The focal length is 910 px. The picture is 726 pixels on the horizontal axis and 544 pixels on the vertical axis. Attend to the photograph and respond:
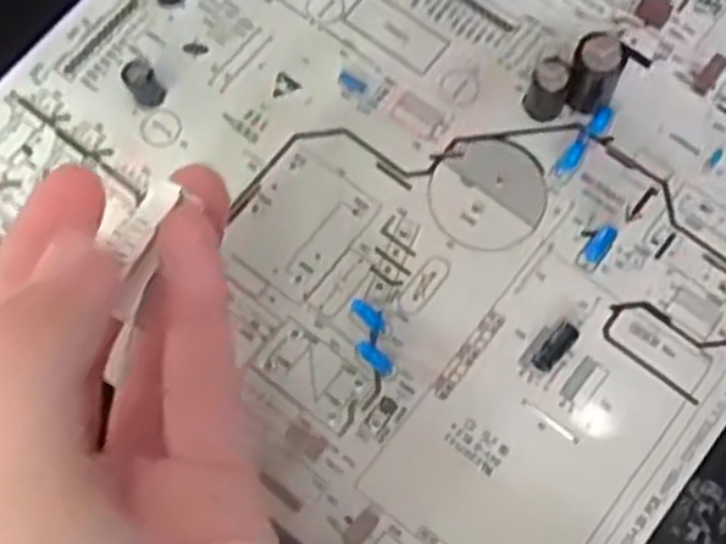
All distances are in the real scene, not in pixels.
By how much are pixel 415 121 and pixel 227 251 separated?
0.059 m

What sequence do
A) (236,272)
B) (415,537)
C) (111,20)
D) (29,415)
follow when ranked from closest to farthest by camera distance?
1. (29,415)
2. (415,537)
3. (236,272)
4. (111,20)

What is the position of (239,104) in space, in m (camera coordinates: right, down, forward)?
(-0.032, -0.044, 0.239)

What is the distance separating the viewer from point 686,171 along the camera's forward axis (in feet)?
0.744

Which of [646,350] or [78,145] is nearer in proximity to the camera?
[646,350]

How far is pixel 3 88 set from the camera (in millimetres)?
244

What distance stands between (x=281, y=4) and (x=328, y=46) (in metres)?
0.019

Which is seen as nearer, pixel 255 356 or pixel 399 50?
pixel 255 356

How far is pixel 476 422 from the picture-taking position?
0.694ft

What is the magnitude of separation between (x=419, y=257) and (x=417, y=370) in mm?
28

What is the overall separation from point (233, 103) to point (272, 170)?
22 mm

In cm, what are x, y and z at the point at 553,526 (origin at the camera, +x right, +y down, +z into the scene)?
(4.3, 5.8, 20.4)

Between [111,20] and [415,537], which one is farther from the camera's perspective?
[111,20]

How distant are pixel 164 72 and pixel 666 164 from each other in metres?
0.133

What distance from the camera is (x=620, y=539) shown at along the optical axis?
202 millimetres

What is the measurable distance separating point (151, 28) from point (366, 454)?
128mm

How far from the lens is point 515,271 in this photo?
0.728ft

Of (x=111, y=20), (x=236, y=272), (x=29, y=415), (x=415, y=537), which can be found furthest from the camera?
(x=111, y=20)

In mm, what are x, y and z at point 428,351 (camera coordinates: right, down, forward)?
(16, 19, 217)

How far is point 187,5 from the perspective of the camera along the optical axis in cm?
24.9

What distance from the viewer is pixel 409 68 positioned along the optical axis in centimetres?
23.9

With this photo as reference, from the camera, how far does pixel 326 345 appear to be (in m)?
0.219

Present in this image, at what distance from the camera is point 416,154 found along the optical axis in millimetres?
232
